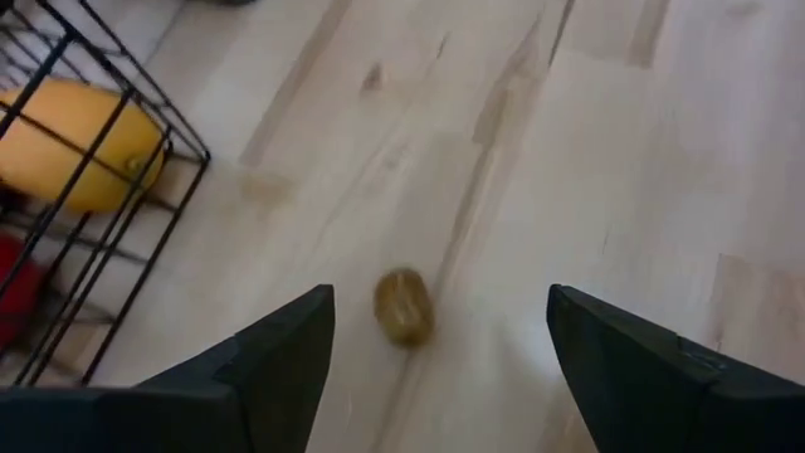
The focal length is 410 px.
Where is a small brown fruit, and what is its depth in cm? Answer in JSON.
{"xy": [404, 306], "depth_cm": 15.5}
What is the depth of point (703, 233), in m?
0.162
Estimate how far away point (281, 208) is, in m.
0.195
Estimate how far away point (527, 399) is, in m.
0.152
